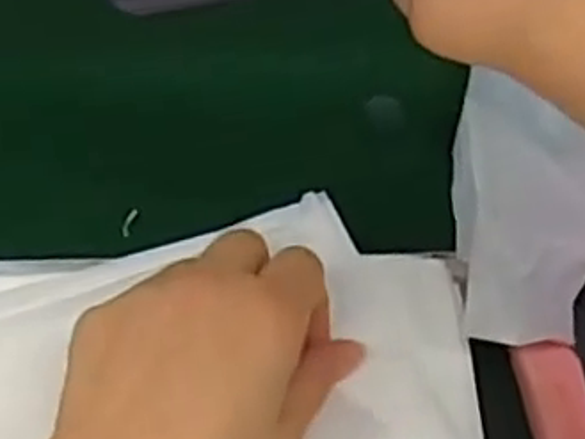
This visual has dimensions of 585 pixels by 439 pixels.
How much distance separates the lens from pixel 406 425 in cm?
38.8

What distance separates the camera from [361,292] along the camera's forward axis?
418mm

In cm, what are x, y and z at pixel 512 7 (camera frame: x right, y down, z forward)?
(5.0, -4.8, 23.0)

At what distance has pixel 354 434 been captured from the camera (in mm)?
384

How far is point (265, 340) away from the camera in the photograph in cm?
34.1

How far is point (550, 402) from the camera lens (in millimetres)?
407

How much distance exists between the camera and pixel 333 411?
39.0 centimetres

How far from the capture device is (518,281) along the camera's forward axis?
15.44 inches

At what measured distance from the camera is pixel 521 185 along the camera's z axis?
38.4cm

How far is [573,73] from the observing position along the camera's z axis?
22.7 cm
